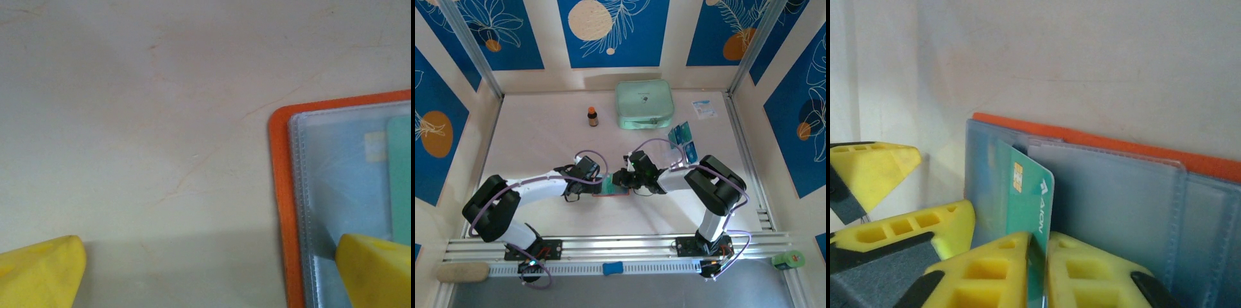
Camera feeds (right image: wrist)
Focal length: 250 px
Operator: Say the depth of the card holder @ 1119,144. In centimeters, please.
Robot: Somewhere near 8.2 centimeters.
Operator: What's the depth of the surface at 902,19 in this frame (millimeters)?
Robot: About 249 millimeters.
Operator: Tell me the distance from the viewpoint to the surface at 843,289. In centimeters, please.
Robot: 8.9 centimeters, roughly.
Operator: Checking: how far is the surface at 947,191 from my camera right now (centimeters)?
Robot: Maybe 19.3 centimeters.
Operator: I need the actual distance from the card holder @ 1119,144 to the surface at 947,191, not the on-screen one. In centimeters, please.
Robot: About 14.9 centimeters apart.
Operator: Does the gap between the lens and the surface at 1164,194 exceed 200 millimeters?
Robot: no
